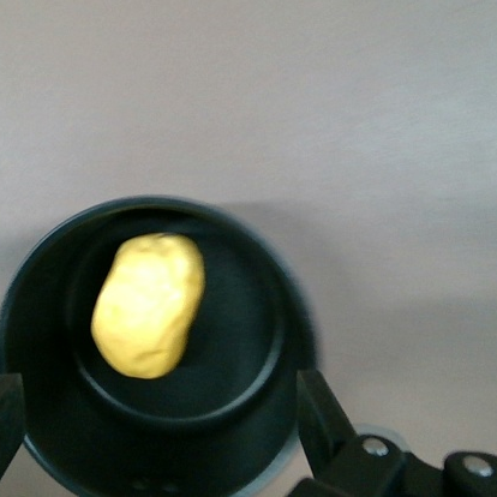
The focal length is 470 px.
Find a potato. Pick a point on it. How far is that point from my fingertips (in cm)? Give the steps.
Where the fingertips would meet: at (160, 379), depth ≈ 16.4 cm
Potato: at (148, 306), depth ≈ 27.3 cm
Ahead = object depth − fingertip depth = 27.3 − 16.4 = 10.9 cm
Right of the fingertips ≈ -1.4 cm
Down from the fingertips ≈ -0.3 cm
Straight-line distance = √(ahead² + right² + down²) = √(10.9² + (-1.4)² + (-0.3)²) = 11.0 cm
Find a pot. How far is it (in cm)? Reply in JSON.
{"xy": [39, 342], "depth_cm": 28.9}
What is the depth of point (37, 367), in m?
0.28
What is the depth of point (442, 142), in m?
0.30
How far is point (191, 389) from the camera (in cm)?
31.6
